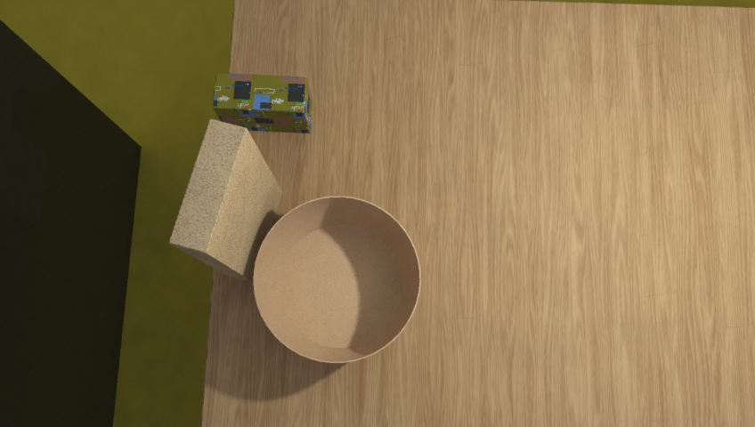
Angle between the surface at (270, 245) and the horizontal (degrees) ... 83
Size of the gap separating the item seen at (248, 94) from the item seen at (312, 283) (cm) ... 10
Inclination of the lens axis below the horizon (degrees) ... 78
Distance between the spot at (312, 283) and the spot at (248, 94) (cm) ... 22
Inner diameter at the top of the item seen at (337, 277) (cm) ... 17
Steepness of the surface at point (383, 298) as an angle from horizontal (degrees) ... 0
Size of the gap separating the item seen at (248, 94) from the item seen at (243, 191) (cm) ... 7
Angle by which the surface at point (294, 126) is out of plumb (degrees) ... 0
